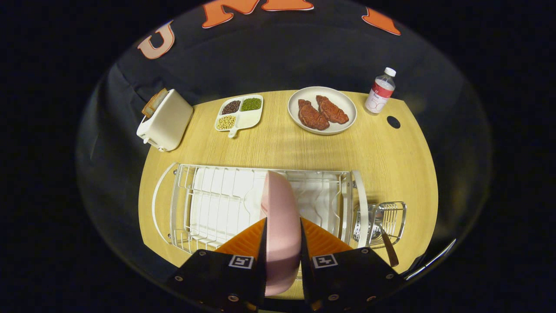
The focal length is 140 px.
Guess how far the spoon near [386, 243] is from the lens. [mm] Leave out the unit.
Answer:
149
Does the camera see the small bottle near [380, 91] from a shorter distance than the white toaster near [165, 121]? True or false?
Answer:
true
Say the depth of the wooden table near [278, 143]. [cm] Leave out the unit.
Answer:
34.0
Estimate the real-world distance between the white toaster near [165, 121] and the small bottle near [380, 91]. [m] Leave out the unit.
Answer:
0.604
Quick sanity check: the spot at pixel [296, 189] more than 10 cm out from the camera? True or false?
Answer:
true
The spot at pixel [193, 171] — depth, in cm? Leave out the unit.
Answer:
32.3
